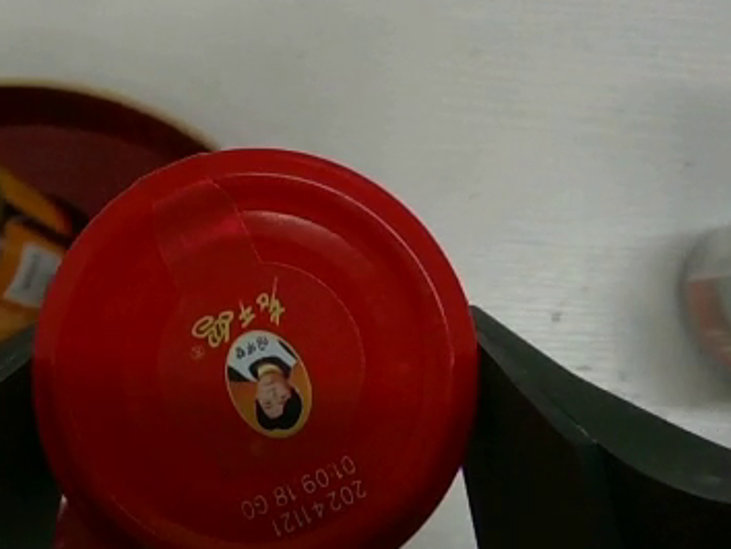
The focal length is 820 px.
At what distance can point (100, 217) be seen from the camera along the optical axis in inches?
4.78

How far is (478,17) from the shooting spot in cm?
33.6

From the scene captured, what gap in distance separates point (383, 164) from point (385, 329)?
21.0 cm

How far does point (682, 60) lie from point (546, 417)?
0.275 metres

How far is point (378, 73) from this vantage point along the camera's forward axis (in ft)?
1.089

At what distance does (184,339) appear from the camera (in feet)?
0.388

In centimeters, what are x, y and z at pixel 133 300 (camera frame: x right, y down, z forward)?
(-3.5, 0.4, 11.9)

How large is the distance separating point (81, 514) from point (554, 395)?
68 millimetres

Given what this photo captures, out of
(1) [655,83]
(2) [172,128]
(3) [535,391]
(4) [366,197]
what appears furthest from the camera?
(1) [655,83]

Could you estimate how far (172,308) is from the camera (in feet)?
0.390

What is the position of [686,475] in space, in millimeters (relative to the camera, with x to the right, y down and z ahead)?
(29, 18, 77)

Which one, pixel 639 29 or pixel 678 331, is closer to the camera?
pixel 678 331

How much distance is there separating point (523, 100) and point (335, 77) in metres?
0.076

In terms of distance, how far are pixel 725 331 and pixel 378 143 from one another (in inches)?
5.57

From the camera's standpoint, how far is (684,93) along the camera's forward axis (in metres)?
0.327

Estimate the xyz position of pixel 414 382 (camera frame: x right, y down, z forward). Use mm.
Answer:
(7, 16, 120)

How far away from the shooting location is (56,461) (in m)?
0.114

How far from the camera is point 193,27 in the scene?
0.338 meters

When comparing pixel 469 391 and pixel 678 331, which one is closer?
pixel 469 391

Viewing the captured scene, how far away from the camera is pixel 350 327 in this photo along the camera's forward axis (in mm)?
121

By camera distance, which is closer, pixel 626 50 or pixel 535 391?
pixel 535 391

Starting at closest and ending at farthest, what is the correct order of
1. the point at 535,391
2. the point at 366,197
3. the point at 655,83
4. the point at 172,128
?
1. the point at 535,391
2. the point at 366,197
3. the point at 172,128
4. the point at 655,83

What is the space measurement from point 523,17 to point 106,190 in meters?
0.186
